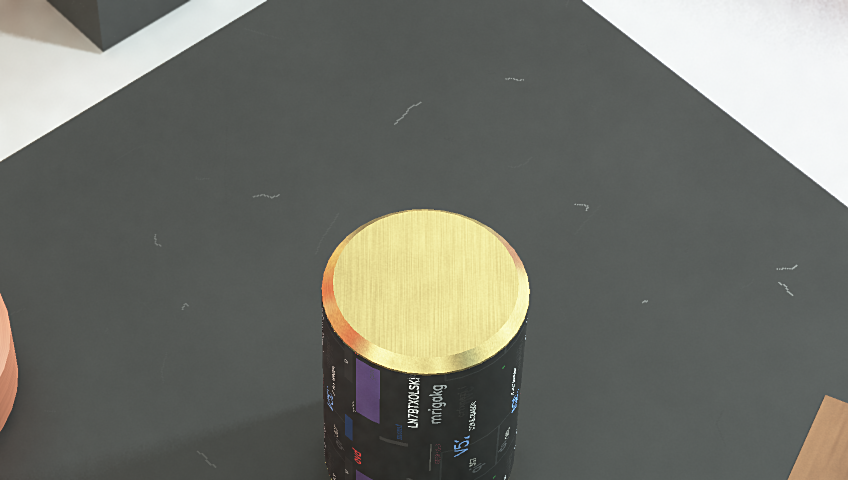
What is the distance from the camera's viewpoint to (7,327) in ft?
3.025

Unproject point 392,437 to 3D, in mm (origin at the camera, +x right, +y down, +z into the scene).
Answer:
(-11, 71, 855)

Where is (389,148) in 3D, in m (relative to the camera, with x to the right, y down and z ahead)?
(-0.015, -0.040, 1.027)

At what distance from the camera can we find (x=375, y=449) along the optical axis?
2.841 ft

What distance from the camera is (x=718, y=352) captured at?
0.962 m

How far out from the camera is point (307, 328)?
3.166ft

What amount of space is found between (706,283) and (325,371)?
0.638 ft

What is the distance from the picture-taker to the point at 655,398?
947 millimetres

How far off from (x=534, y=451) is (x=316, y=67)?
8.76 inches

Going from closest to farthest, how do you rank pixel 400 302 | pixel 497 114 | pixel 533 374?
1. pixel 400 302
2. pixel 533 374
3. pixel 497 114

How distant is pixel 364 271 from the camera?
2.770ft

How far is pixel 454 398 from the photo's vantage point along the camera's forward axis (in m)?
0.836

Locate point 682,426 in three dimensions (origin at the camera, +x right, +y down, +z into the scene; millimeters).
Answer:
(102, 74, 939)

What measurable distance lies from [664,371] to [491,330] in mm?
148

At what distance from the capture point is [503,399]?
85.8 cm

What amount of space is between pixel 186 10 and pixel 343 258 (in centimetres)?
143.5

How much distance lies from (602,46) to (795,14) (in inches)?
48.71

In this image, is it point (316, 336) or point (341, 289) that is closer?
point (341, 289)

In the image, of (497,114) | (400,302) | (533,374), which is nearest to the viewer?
(400,302)

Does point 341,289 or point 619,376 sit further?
point 619,376

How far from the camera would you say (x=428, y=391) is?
2.724ft

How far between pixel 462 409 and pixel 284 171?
209 millimetres
